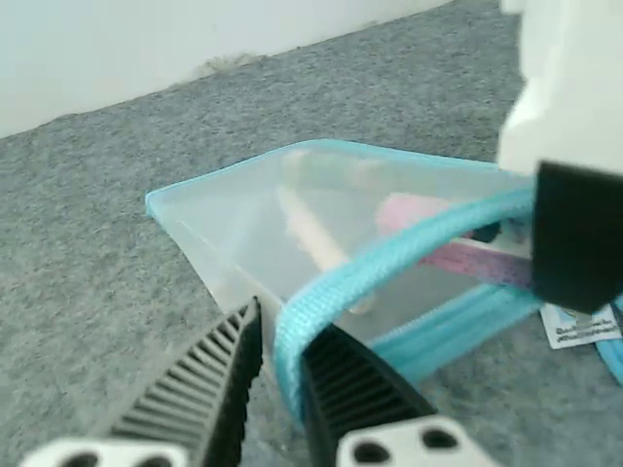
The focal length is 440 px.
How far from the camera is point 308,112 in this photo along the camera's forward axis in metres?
0.360

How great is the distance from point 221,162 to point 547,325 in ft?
0.774

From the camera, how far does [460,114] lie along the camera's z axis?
326 millimetres

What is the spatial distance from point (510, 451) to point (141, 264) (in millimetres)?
215

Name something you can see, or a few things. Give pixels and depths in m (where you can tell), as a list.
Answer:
- eraser (420, 215)
- pouch (273, 215)
- small white label (578, 327): 0.196 m

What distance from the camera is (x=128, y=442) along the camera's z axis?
73 mm

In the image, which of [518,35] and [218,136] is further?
[518,35]

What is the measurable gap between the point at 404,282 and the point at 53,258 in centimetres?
22.3

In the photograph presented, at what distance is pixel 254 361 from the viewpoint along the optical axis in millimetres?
116

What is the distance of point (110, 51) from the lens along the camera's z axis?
393mm

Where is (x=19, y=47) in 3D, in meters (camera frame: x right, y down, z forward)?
(-0.242, -0.156, 0.365)

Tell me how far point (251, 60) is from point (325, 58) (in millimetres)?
75

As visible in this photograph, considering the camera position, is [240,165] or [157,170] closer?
[240,165]

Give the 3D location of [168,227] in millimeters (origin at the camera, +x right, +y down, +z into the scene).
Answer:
(-89, -5, 278)

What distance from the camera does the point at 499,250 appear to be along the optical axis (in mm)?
115

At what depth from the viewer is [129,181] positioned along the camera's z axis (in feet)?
1.079

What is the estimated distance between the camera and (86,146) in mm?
373

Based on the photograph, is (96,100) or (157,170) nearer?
(157,170)
